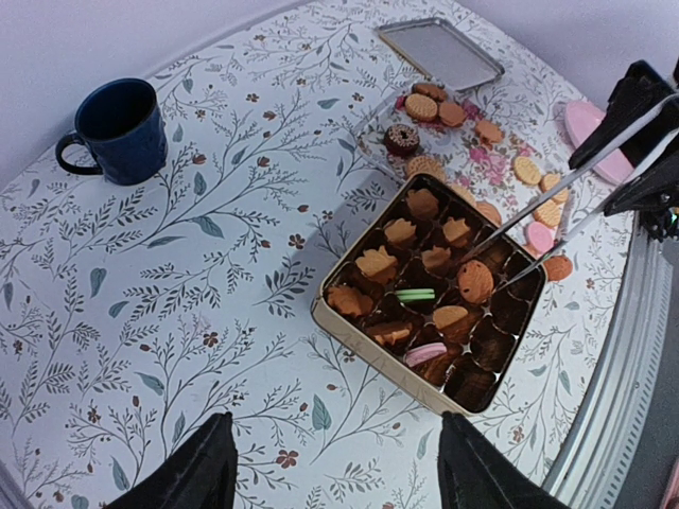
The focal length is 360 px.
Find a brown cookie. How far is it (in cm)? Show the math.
Location: (474, 281)
Edges: (470, 261), (481, 303)
Size in the image = √((481 - 470)² + (303 - 261)²) = 43 px
Physical size ≈ 4.0 cm
Distance = focal length × physical size / size in the image = 360 × 4.0 / 43 = 33.5 cm
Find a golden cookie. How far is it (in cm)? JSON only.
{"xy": [526, 170], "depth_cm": 46.0}
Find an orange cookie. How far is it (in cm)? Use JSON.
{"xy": [422, 108], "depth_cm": 46.1}
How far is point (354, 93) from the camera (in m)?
0.467
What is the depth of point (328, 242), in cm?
36.8
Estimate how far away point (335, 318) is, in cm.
28.5
